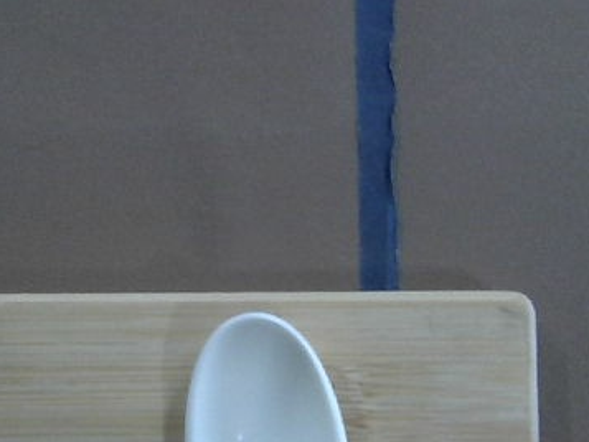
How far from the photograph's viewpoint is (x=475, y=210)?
0.194 metres

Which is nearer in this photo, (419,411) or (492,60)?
(419,411)

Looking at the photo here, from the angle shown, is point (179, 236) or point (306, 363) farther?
point (179, 236)

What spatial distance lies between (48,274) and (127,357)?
0.035 m

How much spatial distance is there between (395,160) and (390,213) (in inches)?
0.51

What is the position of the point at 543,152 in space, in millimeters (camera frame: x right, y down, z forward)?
(61, -17, 198)

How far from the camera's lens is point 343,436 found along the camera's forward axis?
15.9 cm

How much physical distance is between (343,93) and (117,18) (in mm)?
59

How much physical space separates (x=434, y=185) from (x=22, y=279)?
104 mm

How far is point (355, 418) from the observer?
0.546ft

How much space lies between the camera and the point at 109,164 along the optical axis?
188 mm

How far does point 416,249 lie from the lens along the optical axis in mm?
191

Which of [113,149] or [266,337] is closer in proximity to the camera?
[266,337]

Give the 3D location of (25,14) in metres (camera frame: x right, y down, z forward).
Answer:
(-0.067, -0.052, 0.192)

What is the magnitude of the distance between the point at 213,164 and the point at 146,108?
0.022 meters

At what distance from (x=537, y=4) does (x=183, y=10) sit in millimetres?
88

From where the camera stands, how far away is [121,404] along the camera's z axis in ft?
0.533

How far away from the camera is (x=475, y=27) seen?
0.660 feet

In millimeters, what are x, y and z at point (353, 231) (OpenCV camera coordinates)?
(14, 3, 191)

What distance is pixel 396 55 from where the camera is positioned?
7.81 inches

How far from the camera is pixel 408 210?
7.59 inches
